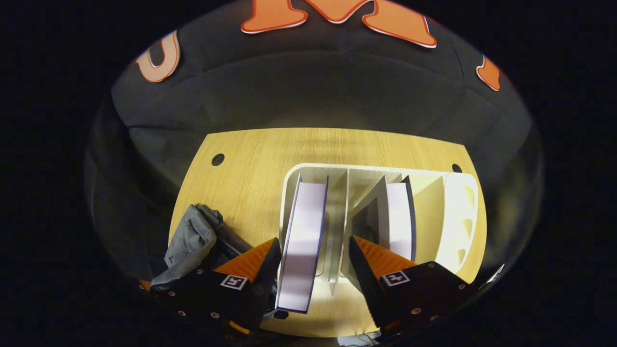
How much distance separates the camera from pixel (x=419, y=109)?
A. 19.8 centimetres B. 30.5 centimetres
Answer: B
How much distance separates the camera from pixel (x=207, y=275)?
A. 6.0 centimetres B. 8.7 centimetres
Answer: A
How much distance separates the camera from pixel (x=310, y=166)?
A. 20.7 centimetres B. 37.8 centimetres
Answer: A
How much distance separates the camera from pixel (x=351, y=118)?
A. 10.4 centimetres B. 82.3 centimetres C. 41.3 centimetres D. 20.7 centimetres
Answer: C
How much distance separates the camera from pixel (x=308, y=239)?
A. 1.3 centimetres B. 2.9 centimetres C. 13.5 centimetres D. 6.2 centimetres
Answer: C
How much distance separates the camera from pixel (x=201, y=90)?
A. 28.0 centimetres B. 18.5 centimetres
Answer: A
